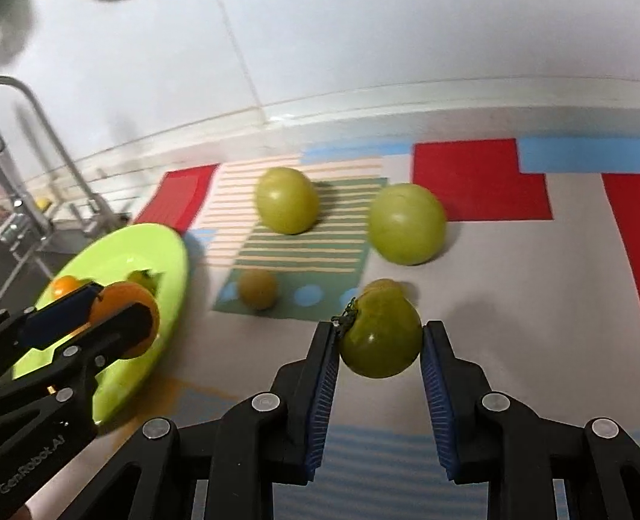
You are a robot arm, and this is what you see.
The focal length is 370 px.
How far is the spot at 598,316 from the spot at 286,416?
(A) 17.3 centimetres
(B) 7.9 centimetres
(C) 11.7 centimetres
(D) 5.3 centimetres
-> A
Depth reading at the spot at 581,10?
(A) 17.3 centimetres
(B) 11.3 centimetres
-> A
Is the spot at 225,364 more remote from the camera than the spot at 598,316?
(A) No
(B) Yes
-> B
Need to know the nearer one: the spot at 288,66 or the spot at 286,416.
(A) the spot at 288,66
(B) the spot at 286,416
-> B
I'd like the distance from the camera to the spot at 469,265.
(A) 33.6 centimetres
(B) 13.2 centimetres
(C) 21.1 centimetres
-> C
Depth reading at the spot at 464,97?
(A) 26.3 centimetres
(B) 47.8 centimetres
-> A
